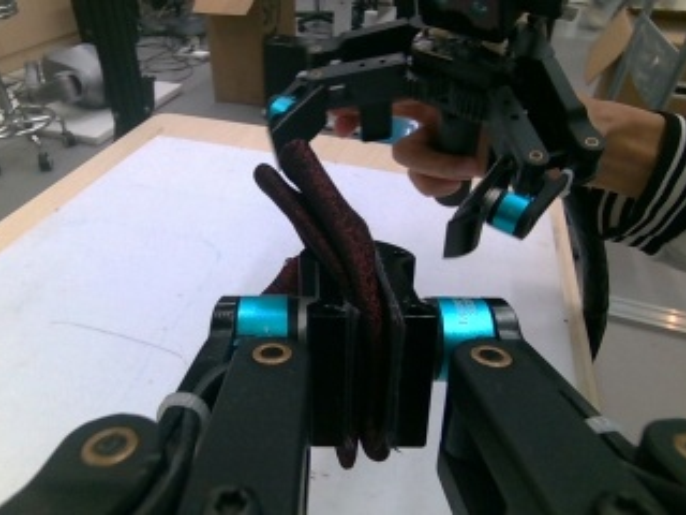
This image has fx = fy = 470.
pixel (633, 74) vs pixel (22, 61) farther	Pixel (22, 61)
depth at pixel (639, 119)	11.0 inches
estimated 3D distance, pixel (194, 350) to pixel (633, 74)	63.3 inches
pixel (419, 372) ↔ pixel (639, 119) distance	10.6 inches
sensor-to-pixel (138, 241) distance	17.2 inches
